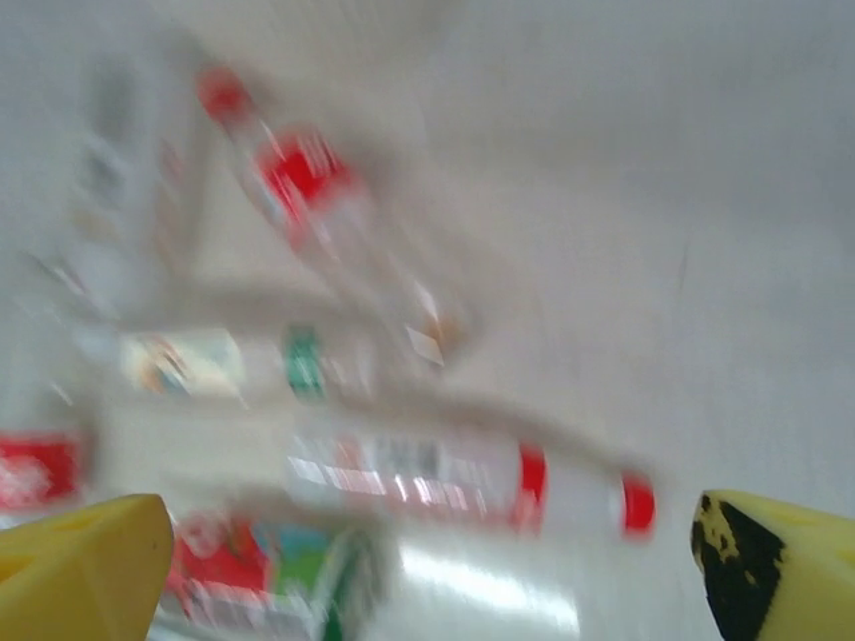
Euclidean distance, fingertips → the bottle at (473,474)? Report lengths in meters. Around 0.19 m to the bottle at (473,474).
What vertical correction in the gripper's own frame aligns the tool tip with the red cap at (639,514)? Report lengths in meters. The up/down move of the end effector in its own frame that lines it up with the red cap at (639,514) is 0.15 m down.
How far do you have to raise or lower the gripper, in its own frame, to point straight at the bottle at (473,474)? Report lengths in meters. The gripper's vertical error to the bottle at (473,474), expressed in its own frame, is 0.12 m down.
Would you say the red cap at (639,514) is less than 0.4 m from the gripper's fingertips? Yes
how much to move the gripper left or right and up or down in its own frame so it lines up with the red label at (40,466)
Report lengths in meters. The gripper should go 0.25 m left and 0.16 m down.
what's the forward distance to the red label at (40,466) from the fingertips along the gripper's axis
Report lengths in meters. Around 0.19 m to go.
